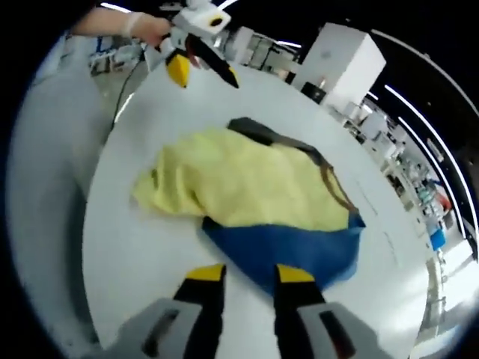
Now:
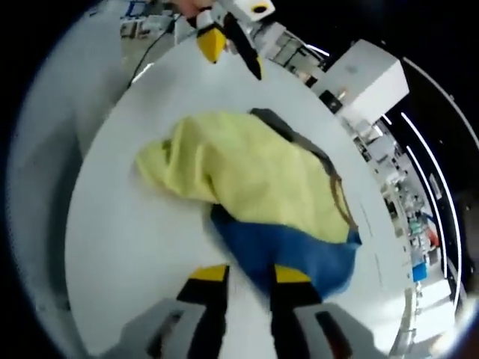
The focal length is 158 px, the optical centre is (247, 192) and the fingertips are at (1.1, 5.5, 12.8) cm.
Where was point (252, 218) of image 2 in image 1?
[239, 223]
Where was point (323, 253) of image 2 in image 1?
[322, 243]
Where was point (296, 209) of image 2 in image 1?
[283, 206]
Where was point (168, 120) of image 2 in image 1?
[153, 149]
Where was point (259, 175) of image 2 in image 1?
[240, 182]
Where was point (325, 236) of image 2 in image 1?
[321, 226]
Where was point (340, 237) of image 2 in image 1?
[339, 224]
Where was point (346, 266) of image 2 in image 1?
[350, 251]
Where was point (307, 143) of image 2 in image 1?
[289, 141]
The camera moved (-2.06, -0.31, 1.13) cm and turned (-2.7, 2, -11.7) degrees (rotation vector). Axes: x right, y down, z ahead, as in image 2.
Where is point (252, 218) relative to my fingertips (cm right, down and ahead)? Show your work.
Match in image 1: (239, 223)
Lens distortion: small
Without the rotation = (239, 223) rotated by (2.7, -2, 11.7) degrees = (228, 213)
Shift in x = 228 − 252 = -24 px
Pixels from centre = 228 − 247 = -19 px
Depth = (focal length × move right − pixels from centre × move ahead) / shift = (158 × (-2.06) − (-19) × 1.13) / (-24) = (-325.48 − (-21.47)) / (-24) = -304.01 / (-24) = 12.7 cm
Right of the camera = (x − centre x) × depth / focal length = (252 − 247) × 12.7 / 158 = 0.4 cm
Down from the camera = (y − centre y) × depth / focal length = (218 − 192) × 12.7 / 158 = 2.1 cm
From the fingertips = (right, down, depth) − fingertips = (0.4, 2.1, 12.7) − (1.1, 5.5, 12.8) = (-0.7, -3.4, -0.1) cm
Between the fingers? no
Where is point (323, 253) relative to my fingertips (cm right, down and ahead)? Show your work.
Match in image 1: (322, 243)
Lens distortion: too large to triangulate
Estimated depth ≈ 14.5 cm
Right of the camera ≈ 8.1 cm
Down from the camera ≈ 6.5 cm
From the fingertips = (right, down, depth) − fingertips = (8.1, 6.5, 14.5) − (1.1, 5.5, 12.8) = (7.0, 1.0, 1.7) cm
Between the fingers? no
